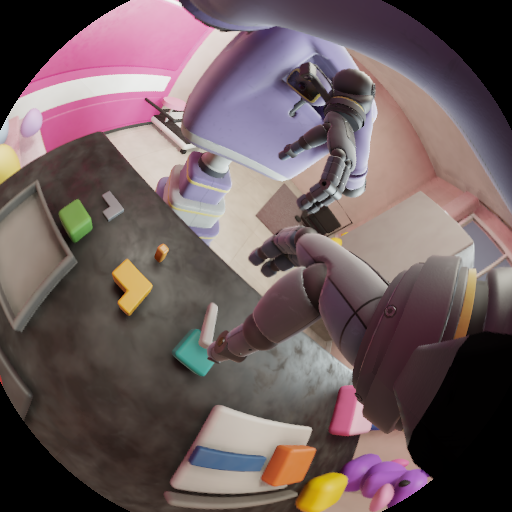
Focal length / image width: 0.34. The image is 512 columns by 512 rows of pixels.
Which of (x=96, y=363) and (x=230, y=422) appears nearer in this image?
(x=96, y=363)

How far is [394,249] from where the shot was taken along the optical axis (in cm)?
117.2

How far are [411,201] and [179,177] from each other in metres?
2.175

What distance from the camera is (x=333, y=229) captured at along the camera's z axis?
2433 millimetres

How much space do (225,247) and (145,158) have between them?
1.184m

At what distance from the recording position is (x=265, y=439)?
168mm

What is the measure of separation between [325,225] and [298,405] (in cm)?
251.7

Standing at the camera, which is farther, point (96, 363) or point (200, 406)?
point (200, 406)

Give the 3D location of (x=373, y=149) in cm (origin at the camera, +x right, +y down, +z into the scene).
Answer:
(213.1, -193.1, 217.9)

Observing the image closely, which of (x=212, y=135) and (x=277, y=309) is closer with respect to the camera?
(x=277, y=309)

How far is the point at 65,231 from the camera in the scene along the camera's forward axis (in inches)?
5.27

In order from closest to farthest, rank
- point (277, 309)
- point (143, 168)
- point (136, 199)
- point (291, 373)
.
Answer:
point (277, 309)
point (136, 199)
point (291, 373)
point (143, 168)

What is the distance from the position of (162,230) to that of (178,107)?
1886 mm

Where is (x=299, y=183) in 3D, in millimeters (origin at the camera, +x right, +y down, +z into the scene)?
(885, -1476, 3213)

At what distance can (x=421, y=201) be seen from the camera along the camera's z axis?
1.146 m

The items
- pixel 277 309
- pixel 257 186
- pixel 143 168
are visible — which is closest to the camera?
pixel 277 309

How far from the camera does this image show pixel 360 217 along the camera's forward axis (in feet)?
10.185

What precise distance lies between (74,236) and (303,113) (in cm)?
52.5

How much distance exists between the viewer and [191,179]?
1.785ft

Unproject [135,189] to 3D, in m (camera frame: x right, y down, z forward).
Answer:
(-0.215, -0.118, 0.238)

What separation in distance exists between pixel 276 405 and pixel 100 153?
0.602 metres

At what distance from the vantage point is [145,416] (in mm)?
115

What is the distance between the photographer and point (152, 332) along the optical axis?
7.14 inches
